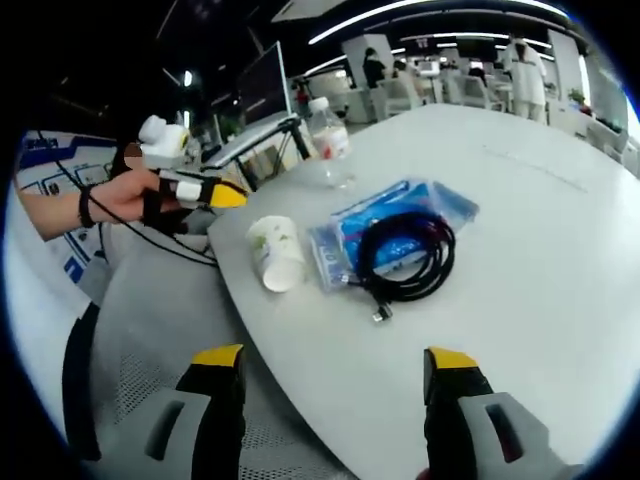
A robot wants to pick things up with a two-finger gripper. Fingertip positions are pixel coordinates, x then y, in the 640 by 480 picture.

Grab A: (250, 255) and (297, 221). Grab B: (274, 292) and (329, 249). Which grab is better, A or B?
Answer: A

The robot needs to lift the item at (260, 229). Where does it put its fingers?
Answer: [[250, 268], [306, 236]]

